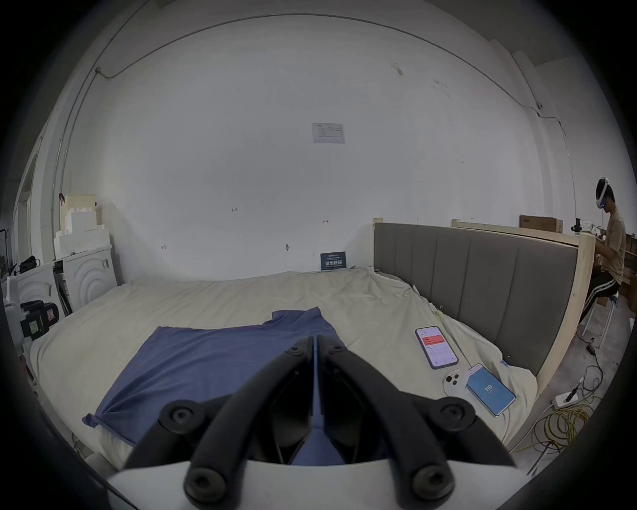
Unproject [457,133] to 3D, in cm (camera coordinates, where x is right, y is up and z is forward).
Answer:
(132.6, 116.6, 123.6)

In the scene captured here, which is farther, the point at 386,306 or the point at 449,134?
the point at 449,134

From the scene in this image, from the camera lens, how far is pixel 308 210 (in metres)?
1.22

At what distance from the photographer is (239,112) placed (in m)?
1.02

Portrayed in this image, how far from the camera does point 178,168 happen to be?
1.04 metres

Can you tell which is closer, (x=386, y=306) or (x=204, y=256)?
(x=386, y=306)

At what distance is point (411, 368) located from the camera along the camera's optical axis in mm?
367

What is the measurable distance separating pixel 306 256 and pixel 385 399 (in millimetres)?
1232

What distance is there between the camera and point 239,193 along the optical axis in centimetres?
114.4

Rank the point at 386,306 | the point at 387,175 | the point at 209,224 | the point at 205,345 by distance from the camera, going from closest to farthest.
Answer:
the point at 205,345 < the point at 386,306 < the point at 209,224 < the point at 387,175

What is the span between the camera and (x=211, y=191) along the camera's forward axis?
1.11 metres

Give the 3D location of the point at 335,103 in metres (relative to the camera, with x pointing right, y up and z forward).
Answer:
(0.126, 1.120, 1.091)

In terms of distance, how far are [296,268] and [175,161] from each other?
123.4 cm

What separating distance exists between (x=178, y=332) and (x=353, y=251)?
44.50 inches

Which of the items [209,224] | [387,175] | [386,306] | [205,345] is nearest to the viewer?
[205,345]

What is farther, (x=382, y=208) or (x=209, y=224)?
(x=382, y=208)

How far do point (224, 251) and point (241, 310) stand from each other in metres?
0.64

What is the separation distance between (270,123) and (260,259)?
95.9 centimetres

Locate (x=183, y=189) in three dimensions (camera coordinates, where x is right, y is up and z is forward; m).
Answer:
(-0.969, 0.475, 1.078)

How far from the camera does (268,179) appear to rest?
1152mm

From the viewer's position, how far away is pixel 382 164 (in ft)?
4.00

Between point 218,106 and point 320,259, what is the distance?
1.40m

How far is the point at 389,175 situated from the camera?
4.077 feet
